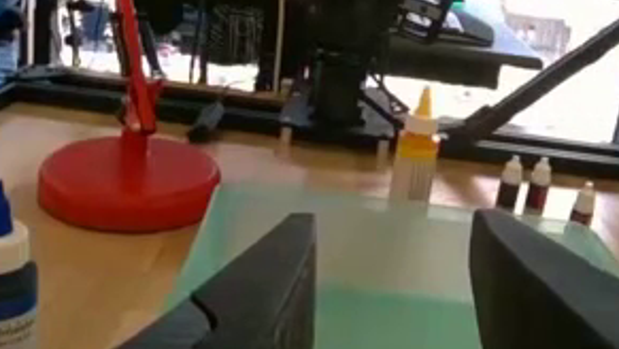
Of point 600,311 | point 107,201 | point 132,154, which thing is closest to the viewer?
point 600,311

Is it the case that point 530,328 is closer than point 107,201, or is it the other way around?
point 530,328

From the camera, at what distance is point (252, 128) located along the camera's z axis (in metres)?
0.765

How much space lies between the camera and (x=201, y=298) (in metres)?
0.076

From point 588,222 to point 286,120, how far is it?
0.324 m

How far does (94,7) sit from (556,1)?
8.736 feet

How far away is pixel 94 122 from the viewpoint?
738mm

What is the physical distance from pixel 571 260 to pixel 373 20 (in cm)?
53.1

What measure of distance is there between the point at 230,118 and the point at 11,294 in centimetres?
47.5

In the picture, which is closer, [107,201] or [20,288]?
[20,288]

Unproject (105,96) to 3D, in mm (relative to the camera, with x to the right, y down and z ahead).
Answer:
(-228, -87, 766)

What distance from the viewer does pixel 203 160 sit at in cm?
60.0

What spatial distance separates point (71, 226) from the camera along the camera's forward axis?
1.713ft

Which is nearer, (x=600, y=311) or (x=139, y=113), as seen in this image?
(x=600, y=311)

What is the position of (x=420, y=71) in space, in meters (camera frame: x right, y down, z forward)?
(0.164, -0.154, 1.014)

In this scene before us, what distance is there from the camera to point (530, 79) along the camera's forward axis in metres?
0.735

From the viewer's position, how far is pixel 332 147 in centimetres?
75.6

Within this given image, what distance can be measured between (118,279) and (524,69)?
764mm

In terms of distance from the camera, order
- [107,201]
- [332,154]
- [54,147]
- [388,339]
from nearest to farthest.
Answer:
[388,339] < [107,201] < [54,147] < [332,154]

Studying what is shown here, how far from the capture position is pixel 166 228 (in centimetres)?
53.2

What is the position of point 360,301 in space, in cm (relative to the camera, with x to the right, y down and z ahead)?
(3.5, 8.6, 48.0)

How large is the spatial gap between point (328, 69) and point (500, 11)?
2.770m

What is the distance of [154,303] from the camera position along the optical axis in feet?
1.459
